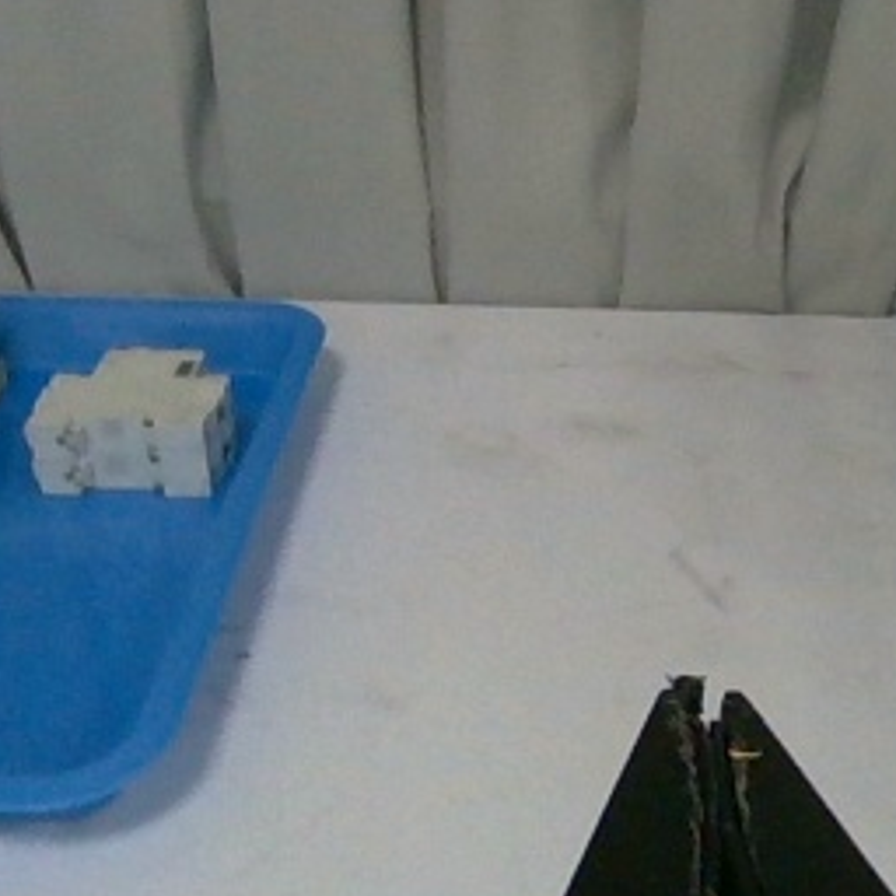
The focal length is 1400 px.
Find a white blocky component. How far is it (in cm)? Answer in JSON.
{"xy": [148, 425], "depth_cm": 58.1}
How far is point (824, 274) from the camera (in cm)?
73.8
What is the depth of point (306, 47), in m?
0.668
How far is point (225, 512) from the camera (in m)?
0.542
